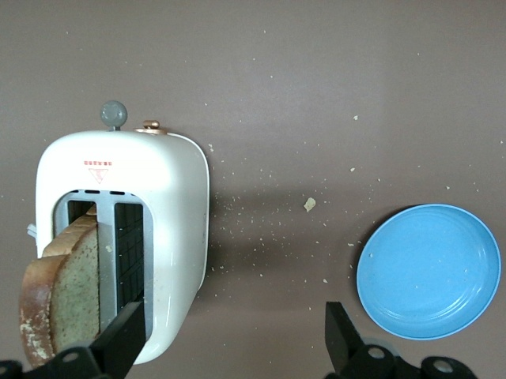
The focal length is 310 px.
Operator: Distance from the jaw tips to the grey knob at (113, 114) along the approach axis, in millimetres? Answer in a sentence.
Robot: The along-axis distance from the fingertips to the grey knob at (113, 114) works out to 116 millimetres.
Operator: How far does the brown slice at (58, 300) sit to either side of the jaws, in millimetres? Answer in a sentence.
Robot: Taken left-right from the claw, the brown slice at (58, 300) is located 129 millimetres left.
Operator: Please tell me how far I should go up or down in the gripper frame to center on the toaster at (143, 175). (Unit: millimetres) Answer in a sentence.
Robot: The TCP, moving up or down in the tool frame to center on the toaster at (143, 175), needs to go 68 millimetres up.
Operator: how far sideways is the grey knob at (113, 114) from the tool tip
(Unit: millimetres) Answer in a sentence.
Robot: Measured left/right from the fingertips, the grey knob at (113, 114) sits 116 millimetres left.
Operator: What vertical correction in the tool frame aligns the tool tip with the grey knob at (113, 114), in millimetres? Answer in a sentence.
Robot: On the wrist cam picture, the grey knob at (113, 114) is away from where the fingers aim, vertically, by 122 millimetres up.
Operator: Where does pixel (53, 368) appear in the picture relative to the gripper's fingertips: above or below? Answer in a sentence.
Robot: In the picture, pixel (53, 368) is below the gripper's fingertips.
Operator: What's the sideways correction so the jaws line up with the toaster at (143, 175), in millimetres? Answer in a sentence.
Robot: Lining my fingers up with the toaster at (143, 175) takes a sideways move of 85 millimetres left.
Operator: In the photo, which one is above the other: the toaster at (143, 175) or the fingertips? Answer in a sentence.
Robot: In the photo, the toaster at (143, 175) is above the fingertips.
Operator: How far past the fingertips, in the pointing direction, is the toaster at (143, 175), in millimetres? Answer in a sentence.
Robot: The approach depth from the fingertips to the toaster at (143, 175) is about 100 millimetres.
